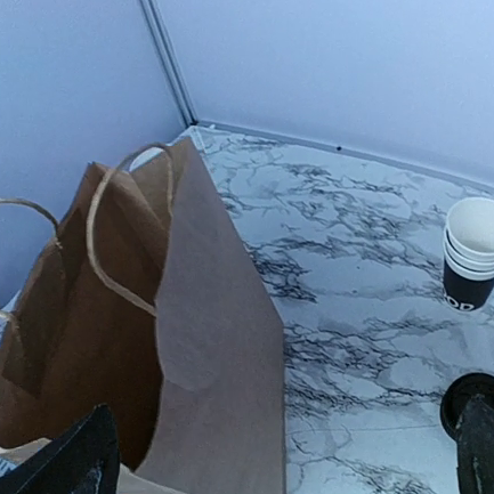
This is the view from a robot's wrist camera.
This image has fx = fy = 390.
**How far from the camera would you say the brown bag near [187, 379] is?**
19.3cm

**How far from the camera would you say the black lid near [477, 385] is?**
39.4cm

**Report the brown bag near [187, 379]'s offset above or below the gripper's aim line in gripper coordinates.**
6.6cm down

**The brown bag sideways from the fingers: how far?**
5.1cm to the left

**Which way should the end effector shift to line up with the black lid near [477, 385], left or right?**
right

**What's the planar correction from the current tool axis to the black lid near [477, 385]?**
22.3cm to the right and 24.1cm down

